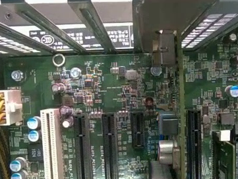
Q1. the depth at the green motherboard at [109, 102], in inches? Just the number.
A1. 7.6

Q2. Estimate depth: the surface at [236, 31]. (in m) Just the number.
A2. 0.175

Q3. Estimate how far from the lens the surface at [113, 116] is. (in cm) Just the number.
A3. 18.5

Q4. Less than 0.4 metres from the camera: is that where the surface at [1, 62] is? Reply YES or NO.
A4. YES

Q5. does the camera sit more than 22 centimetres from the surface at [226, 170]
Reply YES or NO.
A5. NO

